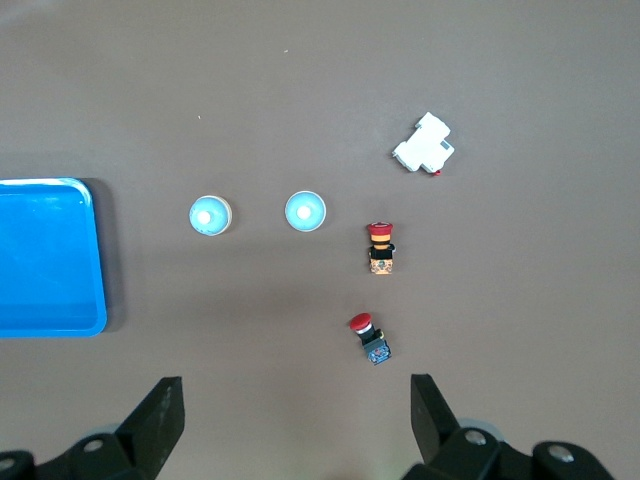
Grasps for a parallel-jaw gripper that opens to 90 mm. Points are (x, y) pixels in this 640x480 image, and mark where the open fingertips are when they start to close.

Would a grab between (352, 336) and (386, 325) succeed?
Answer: Yes

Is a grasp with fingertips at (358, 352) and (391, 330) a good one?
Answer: Yes

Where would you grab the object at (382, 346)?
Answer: [[356, 343], [385, 326]]

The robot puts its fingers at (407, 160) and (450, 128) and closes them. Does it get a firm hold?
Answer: No

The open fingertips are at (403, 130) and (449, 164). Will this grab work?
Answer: Yes

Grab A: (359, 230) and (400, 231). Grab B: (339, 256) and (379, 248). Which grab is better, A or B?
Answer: A

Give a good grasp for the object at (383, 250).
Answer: [[363, 248], [398, 246]]

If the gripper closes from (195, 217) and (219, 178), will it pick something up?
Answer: No

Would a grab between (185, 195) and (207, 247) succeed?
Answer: No

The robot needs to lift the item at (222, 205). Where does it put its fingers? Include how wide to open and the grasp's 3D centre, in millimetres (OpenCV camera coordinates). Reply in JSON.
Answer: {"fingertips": [[206, 190], [221, 238]], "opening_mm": 80, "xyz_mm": [-172, -43, 615]}

